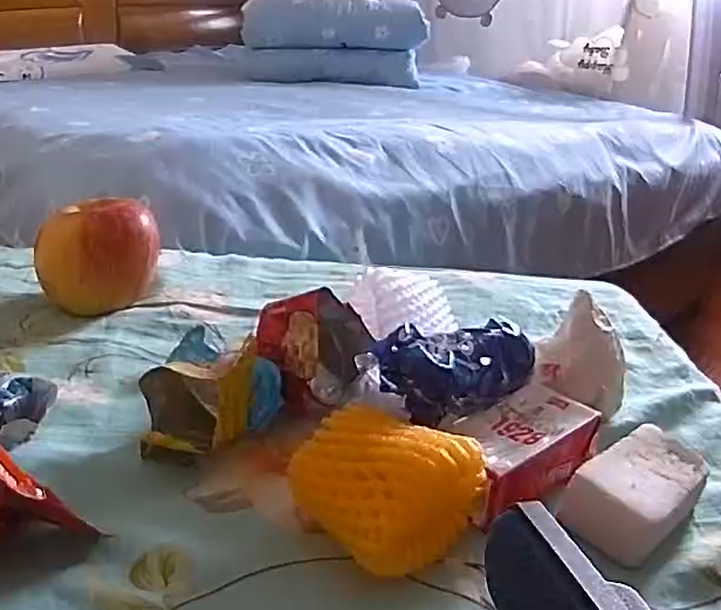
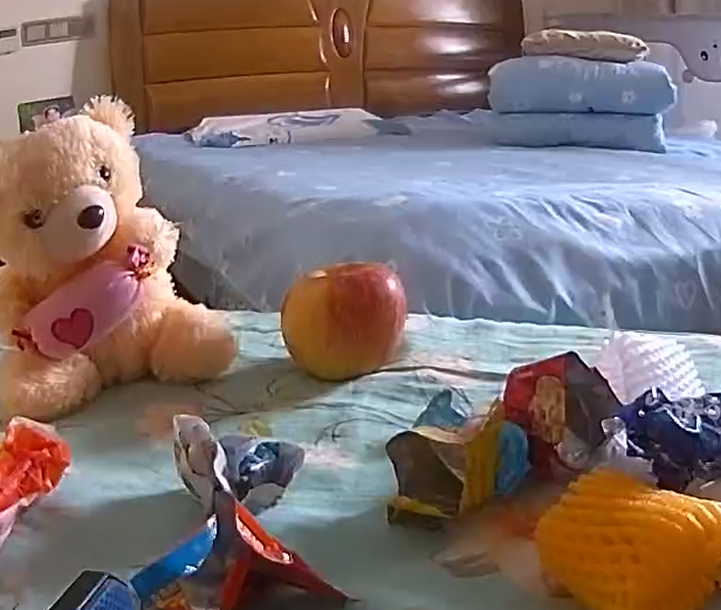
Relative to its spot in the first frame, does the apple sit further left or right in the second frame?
right

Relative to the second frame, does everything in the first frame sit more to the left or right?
left

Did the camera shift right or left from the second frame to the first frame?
right

